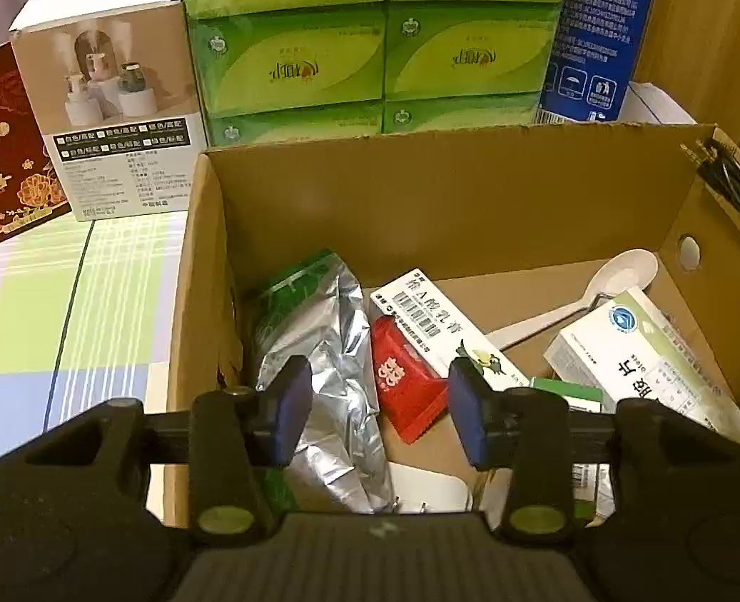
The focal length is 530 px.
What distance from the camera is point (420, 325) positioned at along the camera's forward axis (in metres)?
0.324

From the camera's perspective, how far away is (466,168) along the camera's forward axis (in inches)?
11.80

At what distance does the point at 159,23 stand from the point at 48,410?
26.7 cm

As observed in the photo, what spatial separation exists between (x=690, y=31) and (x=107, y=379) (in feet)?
2.410

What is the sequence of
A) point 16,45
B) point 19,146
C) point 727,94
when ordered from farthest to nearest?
point 727,94
point 19,146
point 16,45

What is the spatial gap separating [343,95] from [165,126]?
13.5 centimetres

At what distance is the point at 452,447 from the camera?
0.991ft

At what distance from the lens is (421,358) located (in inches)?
12.35

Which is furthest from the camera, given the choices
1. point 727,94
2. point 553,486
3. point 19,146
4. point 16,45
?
point 727,94

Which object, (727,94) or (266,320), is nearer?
(266,320)

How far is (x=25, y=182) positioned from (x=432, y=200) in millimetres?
331

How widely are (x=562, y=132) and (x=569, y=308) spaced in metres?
0.132

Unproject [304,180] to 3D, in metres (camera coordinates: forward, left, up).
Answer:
(0.289, 0.037, 0.066)

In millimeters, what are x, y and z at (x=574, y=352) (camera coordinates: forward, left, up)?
(268, -108, -29)

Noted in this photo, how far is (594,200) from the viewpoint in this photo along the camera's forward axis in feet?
1.096

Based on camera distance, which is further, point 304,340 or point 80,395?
point 80,395

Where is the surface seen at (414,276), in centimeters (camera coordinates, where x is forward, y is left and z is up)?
(34.5, -2.9, 1.6)

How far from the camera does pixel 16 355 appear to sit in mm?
329

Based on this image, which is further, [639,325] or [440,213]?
[440,213]

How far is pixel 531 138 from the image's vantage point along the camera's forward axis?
287mm

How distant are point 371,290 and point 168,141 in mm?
189

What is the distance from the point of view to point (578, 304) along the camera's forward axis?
1.186ft

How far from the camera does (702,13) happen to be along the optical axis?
1.664 feet
